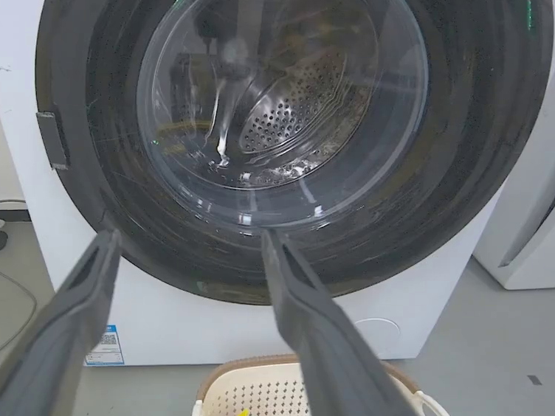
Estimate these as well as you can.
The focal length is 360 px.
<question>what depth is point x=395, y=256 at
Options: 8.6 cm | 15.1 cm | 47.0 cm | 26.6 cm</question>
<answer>47.0 cm</answer>
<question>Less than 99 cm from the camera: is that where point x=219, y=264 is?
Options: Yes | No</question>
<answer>Yes</answer>
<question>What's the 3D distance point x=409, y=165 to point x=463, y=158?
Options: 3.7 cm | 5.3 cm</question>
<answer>5.3 cm</answer>
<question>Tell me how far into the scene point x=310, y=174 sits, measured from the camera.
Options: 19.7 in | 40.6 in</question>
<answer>19.7 in</answer>
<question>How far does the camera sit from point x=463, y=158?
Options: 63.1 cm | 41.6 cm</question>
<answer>41.6 cm</answer>
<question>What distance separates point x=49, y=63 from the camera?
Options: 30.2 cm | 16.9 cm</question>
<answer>30.2 cm</answer>
